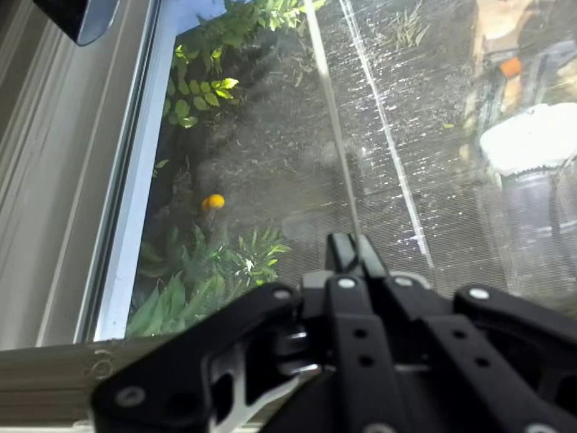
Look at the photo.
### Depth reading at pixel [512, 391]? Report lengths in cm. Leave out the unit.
8.0

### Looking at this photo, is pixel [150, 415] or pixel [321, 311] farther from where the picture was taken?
pixel [321, 311]

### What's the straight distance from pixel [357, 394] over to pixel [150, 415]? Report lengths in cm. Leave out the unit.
3.7

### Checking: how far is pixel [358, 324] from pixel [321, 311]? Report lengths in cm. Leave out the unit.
2.1

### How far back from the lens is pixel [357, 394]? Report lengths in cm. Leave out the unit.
7.8

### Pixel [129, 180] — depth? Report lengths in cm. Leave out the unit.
44.1

